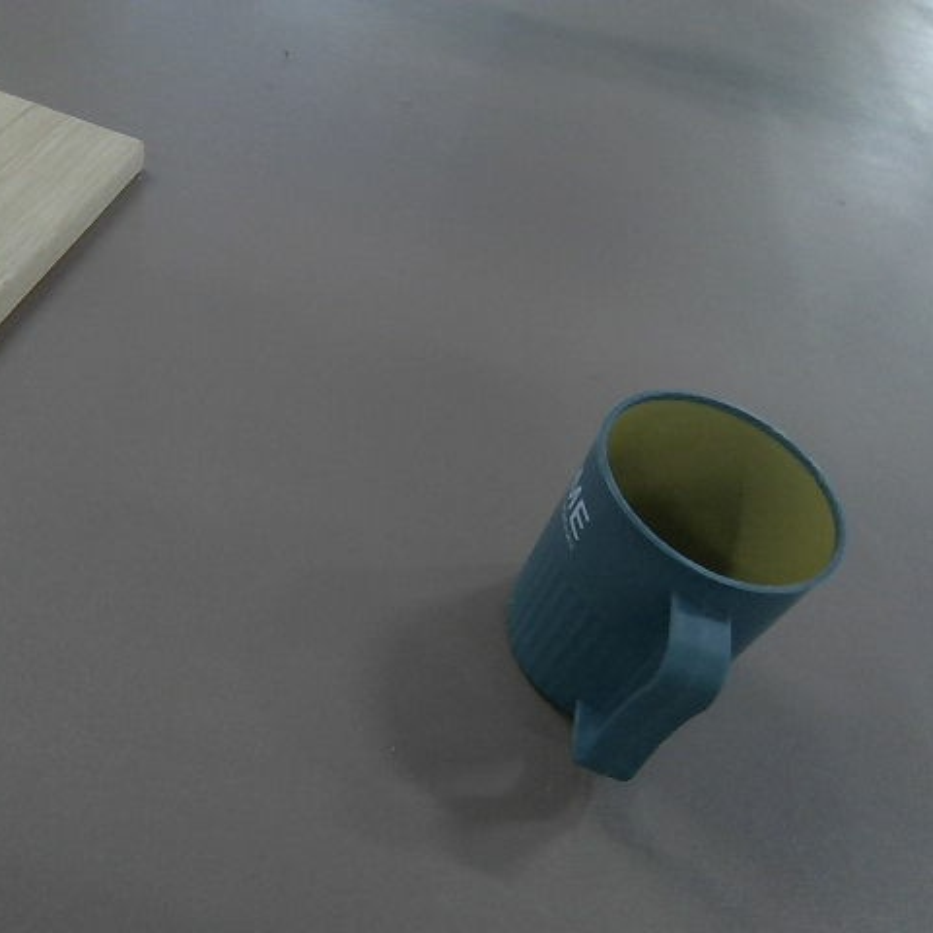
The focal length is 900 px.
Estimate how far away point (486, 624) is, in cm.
34.4
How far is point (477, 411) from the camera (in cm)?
42.6
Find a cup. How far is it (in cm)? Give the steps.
Position in the image: (694, 525)
Edges: (538, 689), (776, 432)
Apparent span = √((776 - 538)² + (689 - 432)²) = 350 px
True span ≈ 12.0 cm
Distance = focal length × true span / apparent span = 900 × 12.0 / 350 = 30.9 cm
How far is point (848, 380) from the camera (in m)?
0.515
